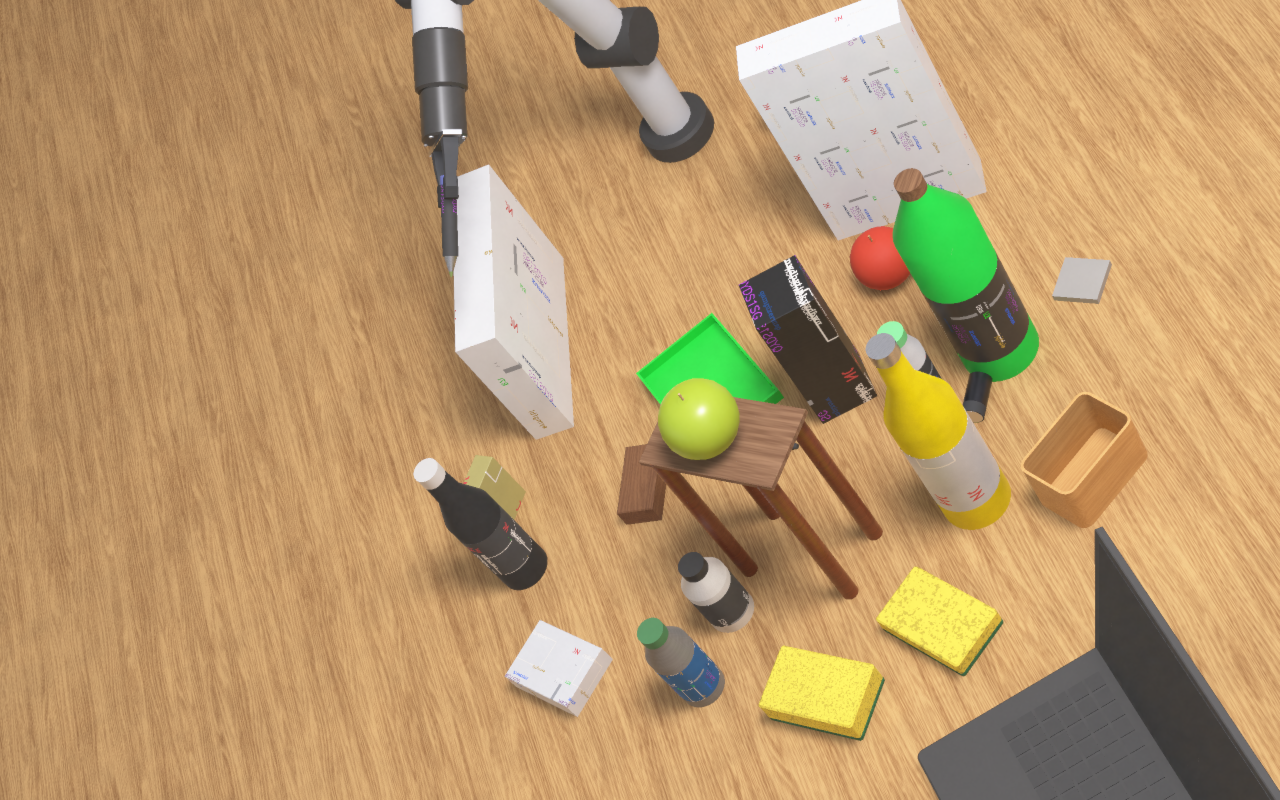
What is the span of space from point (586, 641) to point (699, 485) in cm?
22.8

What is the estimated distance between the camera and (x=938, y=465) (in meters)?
2.06

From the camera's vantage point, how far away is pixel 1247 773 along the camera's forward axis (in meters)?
1.71

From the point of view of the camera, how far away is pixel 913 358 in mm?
2198

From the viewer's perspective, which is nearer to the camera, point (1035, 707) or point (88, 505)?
point (1035, 707)

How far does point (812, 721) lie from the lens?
2096 millimetres

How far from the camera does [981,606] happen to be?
208.3 cm

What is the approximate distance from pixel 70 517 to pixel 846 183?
46.26 inches

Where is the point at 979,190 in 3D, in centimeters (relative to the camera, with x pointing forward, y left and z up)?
(239.8, -39.7, 24.5)

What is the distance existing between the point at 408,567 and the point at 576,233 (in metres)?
0.50

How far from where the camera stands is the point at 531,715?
228.8 centimetres

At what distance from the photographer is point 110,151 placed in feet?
10.55

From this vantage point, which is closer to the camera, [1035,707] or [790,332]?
[1035,707]

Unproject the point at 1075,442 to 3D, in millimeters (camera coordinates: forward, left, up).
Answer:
(2146, -455, -44)

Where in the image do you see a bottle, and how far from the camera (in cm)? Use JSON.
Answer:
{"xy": [681, 663], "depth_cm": 212.5}

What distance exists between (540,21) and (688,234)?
52.3 cm

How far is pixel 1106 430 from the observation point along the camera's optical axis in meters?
2.16

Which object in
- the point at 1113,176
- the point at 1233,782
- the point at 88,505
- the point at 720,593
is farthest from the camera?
the point at 88,505

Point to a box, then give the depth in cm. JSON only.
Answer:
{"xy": [511, 305], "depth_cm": 242.1}
